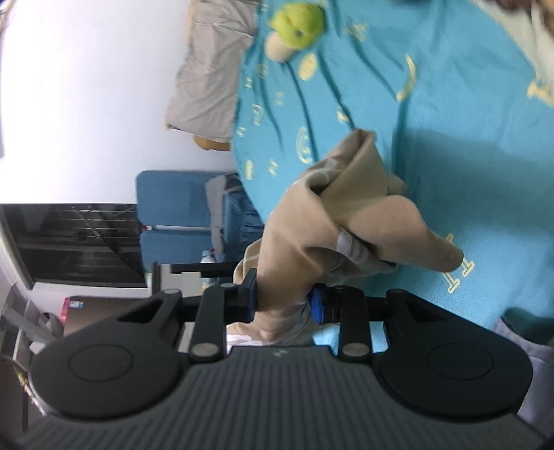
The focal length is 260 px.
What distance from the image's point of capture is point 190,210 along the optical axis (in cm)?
158.7

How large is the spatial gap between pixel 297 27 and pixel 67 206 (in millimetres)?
1800

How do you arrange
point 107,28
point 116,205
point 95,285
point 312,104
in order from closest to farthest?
point 312,104, point 107,28, point 116,205, point 95,285

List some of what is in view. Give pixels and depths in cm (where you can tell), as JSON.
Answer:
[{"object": "pale grey ribbed band", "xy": [350, 248]}, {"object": "bedspread", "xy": [467, 121], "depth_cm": 21.4}, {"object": "pillow", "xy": [211, 69], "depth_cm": 99.2}]

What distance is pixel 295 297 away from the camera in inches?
4.49

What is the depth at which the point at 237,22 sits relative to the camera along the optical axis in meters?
0.90

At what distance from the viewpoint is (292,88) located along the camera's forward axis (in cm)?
60.2

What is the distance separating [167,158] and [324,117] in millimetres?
1207

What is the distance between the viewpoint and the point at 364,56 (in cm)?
37.3

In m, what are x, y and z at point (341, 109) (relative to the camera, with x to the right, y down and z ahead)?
(0.105, -0.185, 0.426)

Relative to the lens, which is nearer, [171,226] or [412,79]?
[412,79]

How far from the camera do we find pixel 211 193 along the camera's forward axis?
1.46 meters

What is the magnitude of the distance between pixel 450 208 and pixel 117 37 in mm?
1523

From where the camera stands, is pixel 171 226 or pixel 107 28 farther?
pixel 171 226

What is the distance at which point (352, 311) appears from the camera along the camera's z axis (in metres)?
0.08

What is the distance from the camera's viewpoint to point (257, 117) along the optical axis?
0.82 m

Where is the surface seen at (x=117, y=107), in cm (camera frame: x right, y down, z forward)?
(-90.1, -58.4, 111.2)

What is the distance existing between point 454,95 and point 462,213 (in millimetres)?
136
